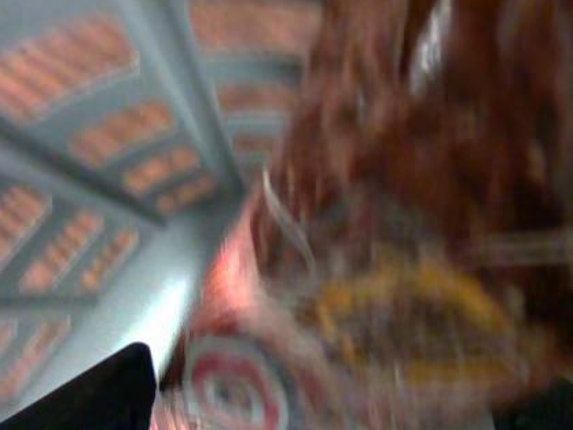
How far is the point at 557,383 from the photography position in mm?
70

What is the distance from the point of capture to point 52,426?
66mm

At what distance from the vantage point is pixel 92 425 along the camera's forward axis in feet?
0.25

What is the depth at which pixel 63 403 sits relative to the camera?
71mm

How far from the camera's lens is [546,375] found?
0.232 ft

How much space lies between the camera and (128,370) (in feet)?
0.29
